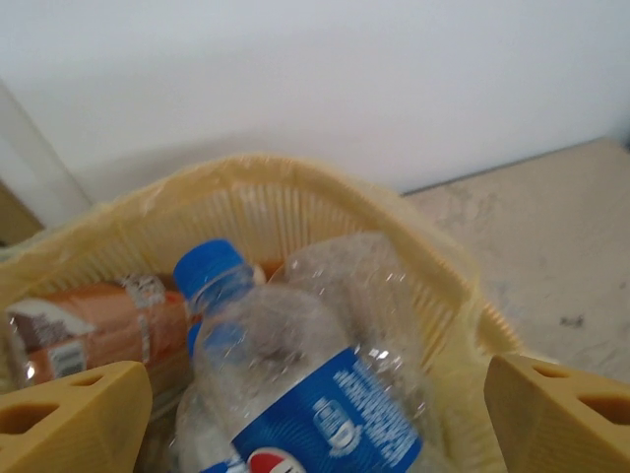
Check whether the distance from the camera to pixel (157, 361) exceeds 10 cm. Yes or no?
Yes
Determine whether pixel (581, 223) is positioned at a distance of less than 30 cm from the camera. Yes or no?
No
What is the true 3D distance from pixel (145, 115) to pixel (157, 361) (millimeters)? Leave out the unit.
280
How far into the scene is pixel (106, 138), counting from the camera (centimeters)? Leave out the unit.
41.1
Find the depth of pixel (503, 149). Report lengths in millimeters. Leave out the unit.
632
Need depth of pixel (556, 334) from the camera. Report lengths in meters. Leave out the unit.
0.476
